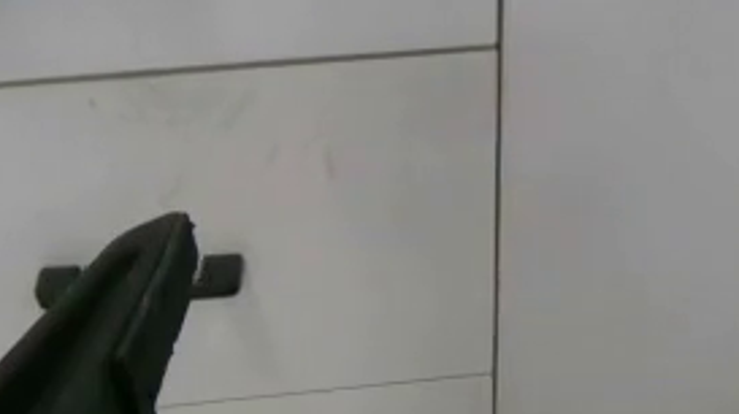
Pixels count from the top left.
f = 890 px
### please estimate depth for the spot at pixel 201,147
Answer in a sentence.
I'd say 0.436 metres.

### please estimate depth for the drawers seen at 150,174
Answer in a sentence.
I'd say 0.444 metres.

### please estimate depth for the spot at pixel 79,147
Answer in a sentence.
I'd say 0.437 metres.

### please estimate depth for the spot at pixel 393,177
Answer in a sentence.
I'd say 0.445 metres.

### please estimate depth for the spot at pixel 485,63
Answer in a sentence.
I'd say 0.411 metres.

### please estimate depth for the spot at pixel 71,136
Answer in a sentence.
I'd say 0.434 metres.

